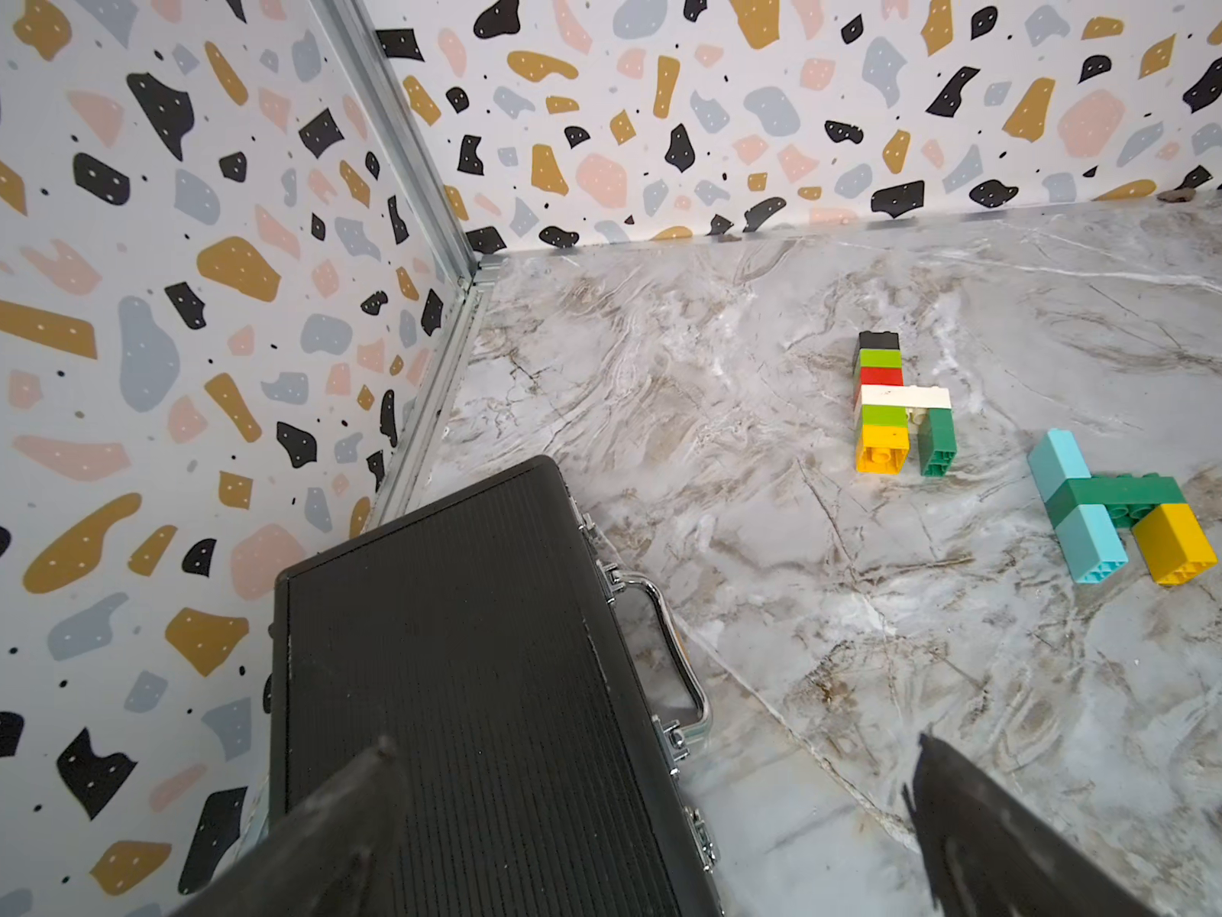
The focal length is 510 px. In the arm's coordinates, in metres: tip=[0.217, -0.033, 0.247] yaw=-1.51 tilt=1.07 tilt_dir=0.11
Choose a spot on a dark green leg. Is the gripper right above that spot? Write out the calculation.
Dark green leg: pixel (938, 442)
Where the gripper would land: (697, 823)
Gap right in the picture ~ 0.184 m
Gap up in the picture ~ 0.214 m
Picture right, in the arm's axes = (cos(yaw), sin(yaw)) = (cos(-1.51), sin(-1.51)) = (0.061, -0.998)
Picture up, in the arm's axes = (-sin(yaw), cos(yaw)) = (0.998, 0.061)
Move = gap right * picture right + gap up * picture up = 0.184 * (0.061, -0.998) + 0.214 * (0.998, 0.061) = (0.225, -0.171) m
Goal = tip + move = (0.217, -0.033) + (0.225, -0.171) = (0.442, -0.204) m
Length of the move = sqrt(0.225**2 + (-0.171)**2) = 0.283 m
Lined up (within 0.02 m)? 0.283 >= 0.02, so no
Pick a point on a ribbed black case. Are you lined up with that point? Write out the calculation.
Ribbed black case: pixel (472, 674)
Where the gripper would land: (697, 823)
Gap right in the picture ~ -0.122 m
Gap up in the picture ~ 0.067 m
Picture right, in the arm's axes = (cos(yaw), sin(yaw)) = (cos(-1.51), sin(-1.51)) = (0.061, -0.998)
Picture up, in the arm's axes = (-sin(yaw), cos(yaw)) = (0.998, 0.061)
Move = gap right * picture right + gap up * picture up = -0.122 * (0.061, -0.998) + 0.067 * (0.998, 0.061) = (0.059, 0.126) m
Goal = tip + move = (0.217, -0.033) + (0.059, 0.126) = (0.276, 0.093) m
Length of the move = sqrt(0.059**2 + 0.126**2) = 0.139 m
Lined up (within 0.02 m)? 0.139 >= 0.02, so no
